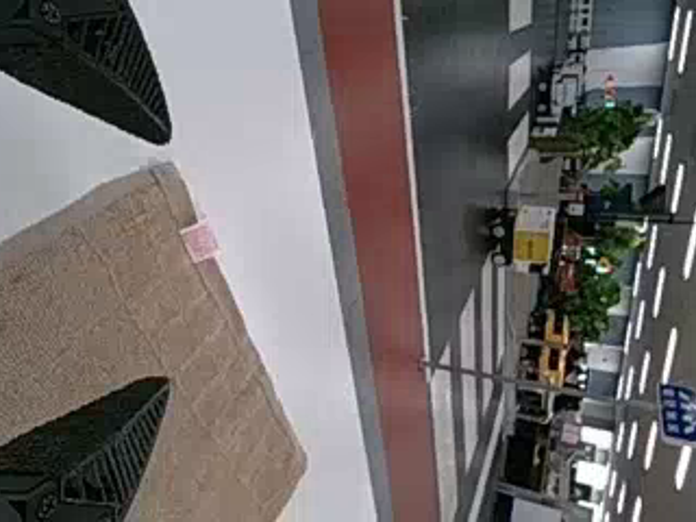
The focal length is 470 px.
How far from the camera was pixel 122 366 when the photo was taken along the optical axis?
27.5 cm

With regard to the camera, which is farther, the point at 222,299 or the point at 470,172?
the point at 470,172

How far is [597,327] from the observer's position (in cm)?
938.0

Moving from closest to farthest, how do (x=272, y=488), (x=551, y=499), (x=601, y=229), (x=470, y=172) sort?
(x=272, y=488), (x=470, y=172), (x=551, y=499), (x=601, y=229)

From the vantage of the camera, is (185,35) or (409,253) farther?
(409,253)

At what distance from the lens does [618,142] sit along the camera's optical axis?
26.172 feet

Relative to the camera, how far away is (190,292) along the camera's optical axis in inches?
12.43

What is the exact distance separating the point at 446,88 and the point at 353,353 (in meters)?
2.24

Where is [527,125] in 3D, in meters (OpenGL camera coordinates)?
(2.951, 2.240, -7.655)

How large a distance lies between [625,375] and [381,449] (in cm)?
1021.9

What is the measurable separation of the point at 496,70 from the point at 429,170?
99.56 inches

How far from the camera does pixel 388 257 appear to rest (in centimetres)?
275.8

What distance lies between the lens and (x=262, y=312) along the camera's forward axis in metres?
0.39

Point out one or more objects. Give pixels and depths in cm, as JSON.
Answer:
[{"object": "small pale label", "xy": [201, 240], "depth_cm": 31.2}]

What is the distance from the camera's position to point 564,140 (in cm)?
785.4

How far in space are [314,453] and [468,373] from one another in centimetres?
305.3

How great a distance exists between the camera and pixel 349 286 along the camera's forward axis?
2.34 m

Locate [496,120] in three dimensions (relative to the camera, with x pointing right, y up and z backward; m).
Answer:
(1.710, 1.614, -5.355)
